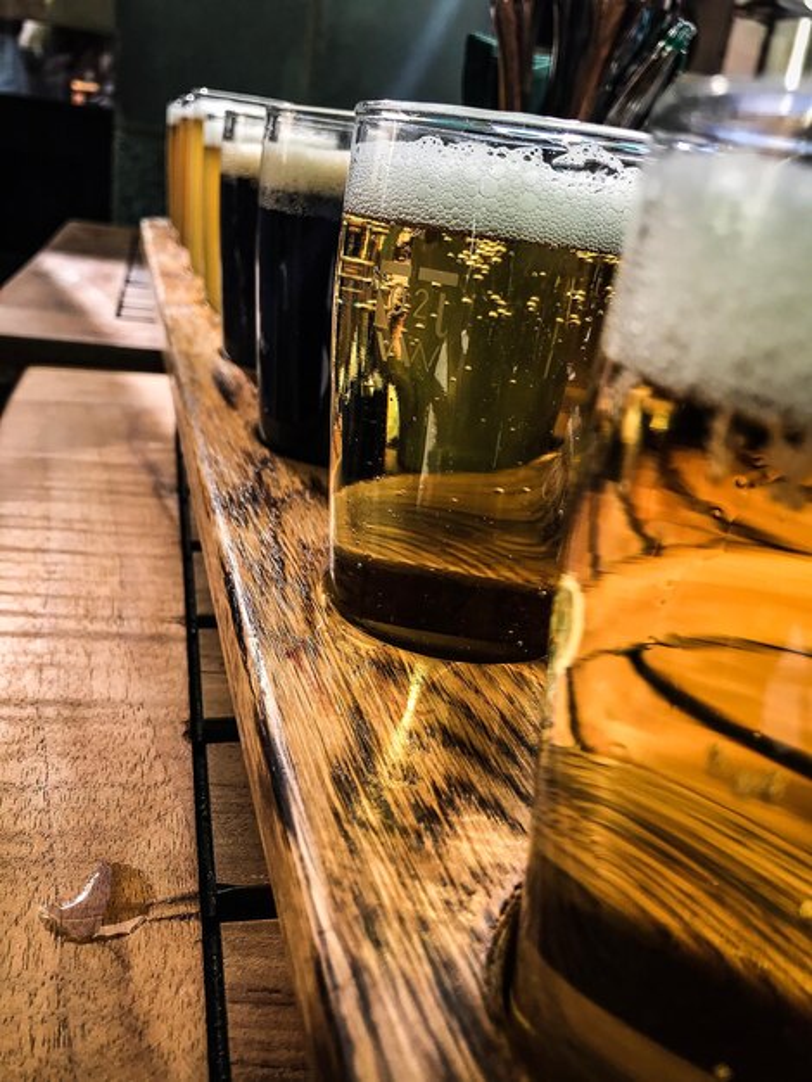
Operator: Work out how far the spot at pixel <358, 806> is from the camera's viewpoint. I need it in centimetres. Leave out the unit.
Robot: 25.8
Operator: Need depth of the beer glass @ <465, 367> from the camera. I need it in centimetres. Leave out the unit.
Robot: 29.5
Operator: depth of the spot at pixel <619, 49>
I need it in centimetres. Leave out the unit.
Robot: 37.3
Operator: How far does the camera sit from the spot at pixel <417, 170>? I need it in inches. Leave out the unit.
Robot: 11.4
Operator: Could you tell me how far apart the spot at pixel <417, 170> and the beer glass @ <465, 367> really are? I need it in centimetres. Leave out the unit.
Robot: 3.7
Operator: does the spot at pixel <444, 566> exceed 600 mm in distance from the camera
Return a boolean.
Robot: false
